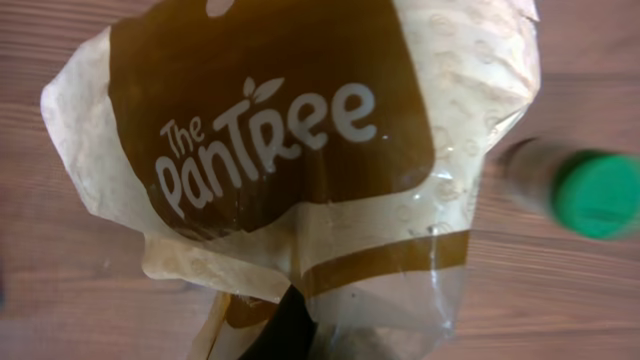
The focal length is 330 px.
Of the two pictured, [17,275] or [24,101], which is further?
[17,275]

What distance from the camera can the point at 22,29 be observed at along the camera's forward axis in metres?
0.27

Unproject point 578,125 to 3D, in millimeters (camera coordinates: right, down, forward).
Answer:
(245, -53, 307)

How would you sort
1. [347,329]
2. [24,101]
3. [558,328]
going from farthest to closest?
[558,328] > [24,101] > [347,329]

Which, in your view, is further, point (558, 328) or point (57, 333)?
point (558, 328)

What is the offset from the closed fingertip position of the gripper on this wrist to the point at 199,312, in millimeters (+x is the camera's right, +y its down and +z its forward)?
(-128, 105, 246)

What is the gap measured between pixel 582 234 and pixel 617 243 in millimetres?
154

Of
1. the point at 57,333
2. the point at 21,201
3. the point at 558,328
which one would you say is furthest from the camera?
the point at 558,328

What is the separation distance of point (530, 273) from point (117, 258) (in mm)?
429

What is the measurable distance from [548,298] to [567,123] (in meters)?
0.19

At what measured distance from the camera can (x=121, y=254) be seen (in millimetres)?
321

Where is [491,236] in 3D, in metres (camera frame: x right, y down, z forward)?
(0.175, 0.057, 0.332)

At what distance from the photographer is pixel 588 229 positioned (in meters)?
0.24

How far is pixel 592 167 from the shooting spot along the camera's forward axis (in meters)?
0.23

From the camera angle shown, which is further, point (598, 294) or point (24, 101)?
point (598, 294)

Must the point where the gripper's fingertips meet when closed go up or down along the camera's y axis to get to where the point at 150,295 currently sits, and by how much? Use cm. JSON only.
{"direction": "down", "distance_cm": 8.5}

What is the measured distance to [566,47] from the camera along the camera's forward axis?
0.29 meters

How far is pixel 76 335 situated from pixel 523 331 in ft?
1.61

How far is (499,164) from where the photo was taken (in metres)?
0.31

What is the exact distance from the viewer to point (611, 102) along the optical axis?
0.30m

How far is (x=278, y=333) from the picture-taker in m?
0.06

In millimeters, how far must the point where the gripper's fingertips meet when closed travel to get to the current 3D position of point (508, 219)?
301

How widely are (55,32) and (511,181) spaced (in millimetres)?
422

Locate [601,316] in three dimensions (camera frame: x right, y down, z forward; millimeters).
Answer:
(315, 153, 363)

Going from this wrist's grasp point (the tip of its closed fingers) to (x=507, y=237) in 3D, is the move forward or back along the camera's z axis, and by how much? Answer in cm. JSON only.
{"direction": "forward", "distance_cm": 23.8}

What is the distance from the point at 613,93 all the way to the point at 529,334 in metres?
0.27

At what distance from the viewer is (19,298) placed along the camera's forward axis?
329 mm
